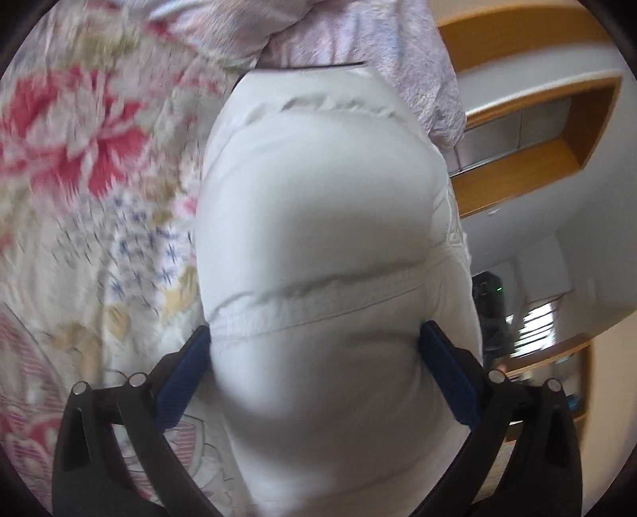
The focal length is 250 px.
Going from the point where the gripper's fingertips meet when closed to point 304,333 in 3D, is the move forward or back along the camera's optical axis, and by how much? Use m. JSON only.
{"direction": "back", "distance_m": 0.040}

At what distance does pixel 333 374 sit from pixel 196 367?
57mm

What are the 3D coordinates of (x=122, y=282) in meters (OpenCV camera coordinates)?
(-0.091, 0.011, 0.087)

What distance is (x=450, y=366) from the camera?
3.07 inches

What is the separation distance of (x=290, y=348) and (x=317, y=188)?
64 mm

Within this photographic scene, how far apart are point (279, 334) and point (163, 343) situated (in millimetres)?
60

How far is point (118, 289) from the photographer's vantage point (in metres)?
0.084

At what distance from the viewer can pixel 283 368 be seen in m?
0.086

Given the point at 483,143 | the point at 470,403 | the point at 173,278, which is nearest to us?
the point at 470,403

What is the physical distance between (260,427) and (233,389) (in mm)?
20

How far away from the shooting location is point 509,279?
7.539ft

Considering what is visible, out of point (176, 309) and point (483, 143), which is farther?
point (483, 143)

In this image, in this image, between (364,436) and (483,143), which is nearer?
(364,436)

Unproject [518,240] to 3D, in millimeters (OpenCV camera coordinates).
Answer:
(2055, -190, 1865)

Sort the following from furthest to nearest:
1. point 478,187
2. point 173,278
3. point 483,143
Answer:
point 478,187
point 483,143
point 173,278

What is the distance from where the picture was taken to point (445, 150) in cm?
58.2

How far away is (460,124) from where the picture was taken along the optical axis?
1.615 feet

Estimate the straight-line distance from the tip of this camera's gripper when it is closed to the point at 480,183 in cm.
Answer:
169.2

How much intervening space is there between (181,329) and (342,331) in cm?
7.8

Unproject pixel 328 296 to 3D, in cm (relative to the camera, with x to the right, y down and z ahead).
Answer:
(0.5, 1.5, 9.5)

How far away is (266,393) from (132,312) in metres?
0.072

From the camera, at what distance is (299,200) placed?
9.5 centimetres

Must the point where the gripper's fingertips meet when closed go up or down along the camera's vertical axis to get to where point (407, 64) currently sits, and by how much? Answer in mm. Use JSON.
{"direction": "up", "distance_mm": 352}

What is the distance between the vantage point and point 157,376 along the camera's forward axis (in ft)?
0.214

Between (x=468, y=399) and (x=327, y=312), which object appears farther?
(x=327, y=312)

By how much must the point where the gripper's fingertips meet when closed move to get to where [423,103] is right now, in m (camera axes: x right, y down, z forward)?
(0.196, -0.322, 0.224)

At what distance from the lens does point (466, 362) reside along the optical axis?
75mm
